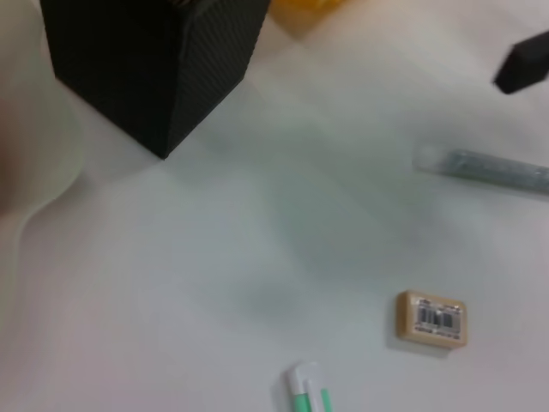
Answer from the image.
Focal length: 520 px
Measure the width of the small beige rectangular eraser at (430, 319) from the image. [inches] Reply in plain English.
The small beige rectangular eraser at (430, 319) has a width of 0.9 inches.
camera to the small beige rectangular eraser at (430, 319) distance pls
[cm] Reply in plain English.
The estimated depth of the small beige rectangular eraser at (430, 319) from the camera is 25.0 centimeters.
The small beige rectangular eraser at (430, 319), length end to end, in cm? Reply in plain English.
The real-world length of the small beige rectangular eraser at (430, 319) comes to approximately 3.3 centimeters.
